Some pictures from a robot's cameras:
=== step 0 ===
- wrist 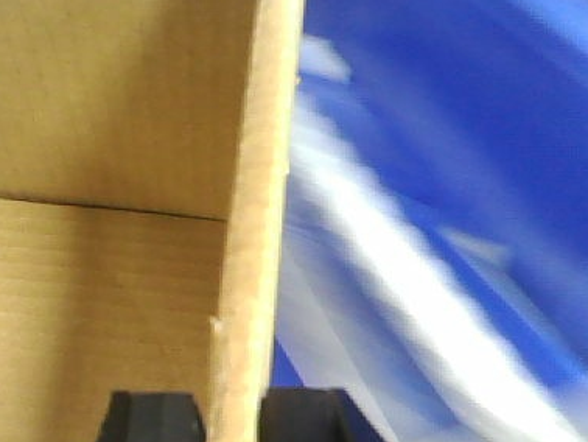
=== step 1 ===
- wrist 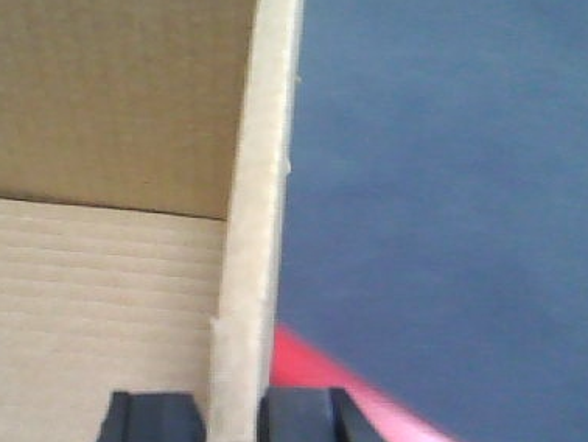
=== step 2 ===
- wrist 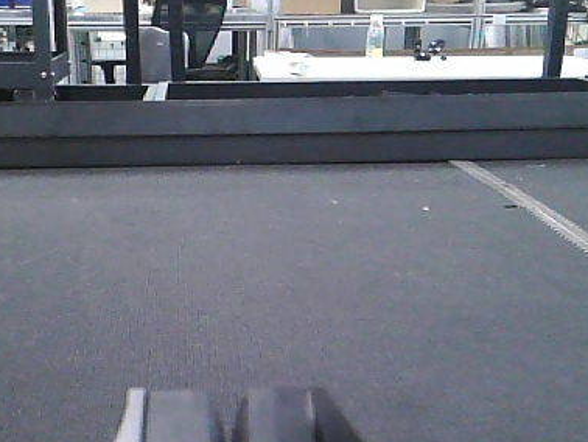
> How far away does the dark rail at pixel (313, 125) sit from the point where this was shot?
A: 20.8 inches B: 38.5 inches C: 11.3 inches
B
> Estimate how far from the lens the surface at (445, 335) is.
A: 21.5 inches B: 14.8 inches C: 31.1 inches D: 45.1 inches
A
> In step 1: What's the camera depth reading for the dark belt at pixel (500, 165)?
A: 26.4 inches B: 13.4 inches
A
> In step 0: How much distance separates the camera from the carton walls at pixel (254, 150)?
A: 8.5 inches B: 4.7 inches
B
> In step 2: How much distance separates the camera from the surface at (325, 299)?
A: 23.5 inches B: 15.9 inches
A
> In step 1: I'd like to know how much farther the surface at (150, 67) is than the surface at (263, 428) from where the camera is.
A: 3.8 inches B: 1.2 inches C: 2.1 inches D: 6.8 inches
D
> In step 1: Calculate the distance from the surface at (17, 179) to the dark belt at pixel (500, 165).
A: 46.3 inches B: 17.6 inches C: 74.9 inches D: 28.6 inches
B
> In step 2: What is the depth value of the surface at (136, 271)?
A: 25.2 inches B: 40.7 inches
A
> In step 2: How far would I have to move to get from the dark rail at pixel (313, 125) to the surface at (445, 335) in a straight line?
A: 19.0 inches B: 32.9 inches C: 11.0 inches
A
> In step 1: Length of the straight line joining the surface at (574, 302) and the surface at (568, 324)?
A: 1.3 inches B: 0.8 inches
B
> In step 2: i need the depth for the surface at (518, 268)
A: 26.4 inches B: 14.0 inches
A
